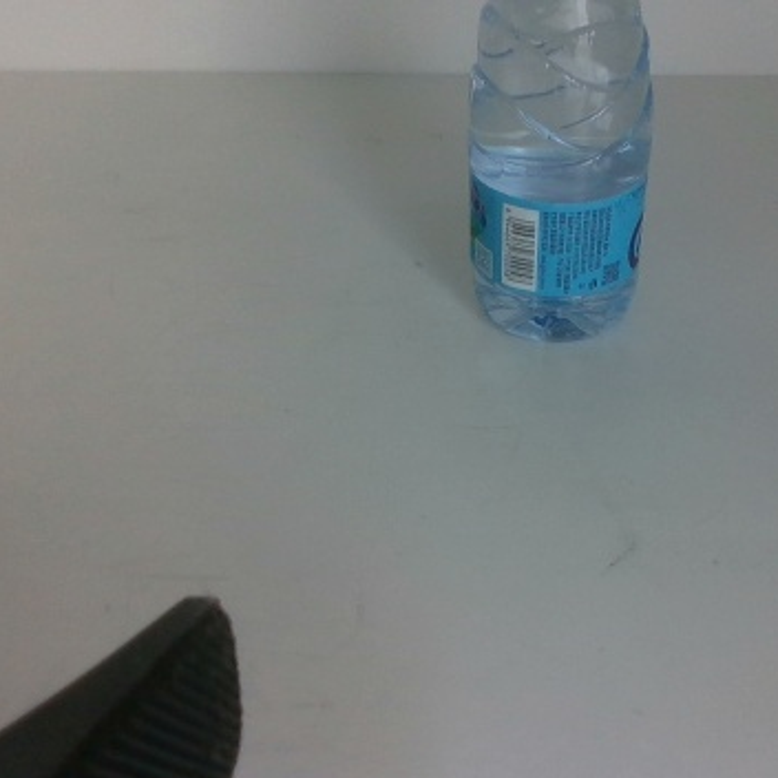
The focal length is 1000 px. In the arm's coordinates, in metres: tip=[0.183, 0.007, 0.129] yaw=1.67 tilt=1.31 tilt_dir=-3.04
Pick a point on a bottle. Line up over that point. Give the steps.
Bottle: pixel (562, 85)
Spot straight below the gripper: below the image
Gap right in the image ~ 0.015 m
Gap up in the image ~ 0.241 m
Image right, in the arm's axes = (cos(yaw), sin(yaw)) = (cos(1.67), sin(1.67)) = (-0.099, 0.995)
Image up, in the arm's axes = (-sin(yaw), cos(yaw)) = (-0.995, -0.099)
Move = gap right * image right + gap up * image up = 0.015 * (-0.099, 0.995) + 0.241 * (-0.995, -0.099) = (-0.241, -0.009) m
Target = tip + move = (0.183, 0.007) + (-0.241, -0.009) = (-0.058, -0.002) m
Distance to move = sqrt((-0.241)**2 + (-0.009)**2) = 0.241 m
Lined up already (within 0.02 m)? 0.241 >= 0.02, so no
